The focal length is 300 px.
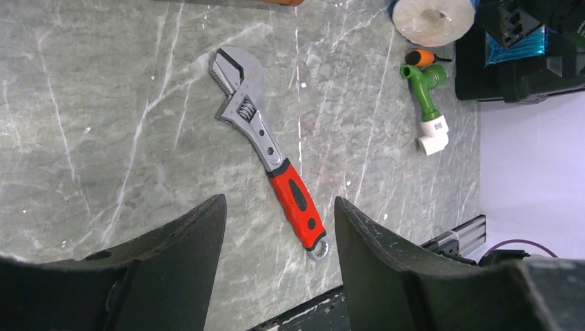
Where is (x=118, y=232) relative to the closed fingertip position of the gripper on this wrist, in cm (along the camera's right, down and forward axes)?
(-12.5, 3.2, 7.5)

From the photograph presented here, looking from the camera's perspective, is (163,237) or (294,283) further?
(294,283)

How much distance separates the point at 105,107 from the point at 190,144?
68 millimetres

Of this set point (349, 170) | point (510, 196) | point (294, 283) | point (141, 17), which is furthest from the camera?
point (510, 196)

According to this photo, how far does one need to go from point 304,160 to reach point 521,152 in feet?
2.06

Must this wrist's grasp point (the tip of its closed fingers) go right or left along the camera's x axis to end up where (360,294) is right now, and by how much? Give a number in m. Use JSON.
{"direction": "right", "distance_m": 0.028}

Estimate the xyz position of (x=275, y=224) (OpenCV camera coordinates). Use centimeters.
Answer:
(-1.7, 6.2, 32.1)

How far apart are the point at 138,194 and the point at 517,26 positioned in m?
0.47

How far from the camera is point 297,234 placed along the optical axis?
1.101 ft

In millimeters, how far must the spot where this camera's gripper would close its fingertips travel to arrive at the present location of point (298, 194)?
172

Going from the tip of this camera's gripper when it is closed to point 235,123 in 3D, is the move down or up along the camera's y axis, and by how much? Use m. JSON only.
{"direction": "up", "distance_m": 0.057}

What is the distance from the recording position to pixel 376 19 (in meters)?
0.43

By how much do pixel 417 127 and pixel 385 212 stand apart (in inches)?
6.50

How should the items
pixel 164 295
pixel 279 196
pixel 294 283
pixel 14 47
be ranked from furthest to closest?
1. pixel 294 283
2. pixel 279 196
3. pixel 14 47
4. pixel 164 295

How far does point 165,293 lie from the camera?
79mm

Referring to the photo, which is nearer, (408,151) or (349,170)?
(349,170)

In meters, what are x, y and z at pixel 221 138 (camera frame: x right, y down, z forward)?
(-0.066, -0.027, 0.277)

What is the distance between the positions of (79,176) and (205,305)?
155 millimetres

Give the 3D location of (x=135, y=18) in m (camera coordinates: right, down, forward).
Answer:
(-0.120, -0.114, 0.227)

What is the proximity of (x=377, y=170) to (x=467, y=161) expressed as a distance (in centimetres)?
36.2

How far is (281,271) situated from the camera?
0.33 metres

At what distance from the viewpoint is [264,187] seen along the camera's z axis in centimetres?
31.1

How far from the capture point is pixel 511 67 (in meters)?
0.52

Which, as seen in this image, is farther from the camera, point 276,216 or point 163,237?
point 276,216

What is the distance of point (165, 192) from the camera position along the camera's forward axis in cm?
24.6

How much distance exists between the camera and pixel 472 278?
4.2 cm

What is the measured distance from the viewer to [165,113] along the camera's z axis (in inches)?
9.59
